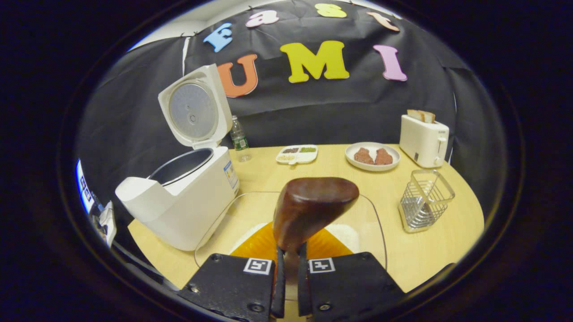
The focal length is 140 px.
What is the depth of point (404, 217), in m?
0.195
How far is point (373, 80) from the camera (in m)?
0.566
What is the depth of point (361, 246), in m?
0.184
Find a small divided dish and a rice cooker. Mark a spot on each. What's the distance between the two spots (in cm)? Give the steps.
Small divided dish: at (296, 154), depth: about 56.6 cm
Rice cooker: at (178, 201), depth: about 17.1 cm
Offset across the image: about 23.1 cm
Depth offset = 56.6 - 17.1 = 39.5 cm
Total distance = sqrt(offset across the image^2 + depth offset^2) = sqrt(23.1^2 + 39.5^2) = 45.8 cm
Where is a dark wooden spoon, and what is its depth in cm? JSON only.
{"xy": [313, 208], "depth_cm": 5.9}
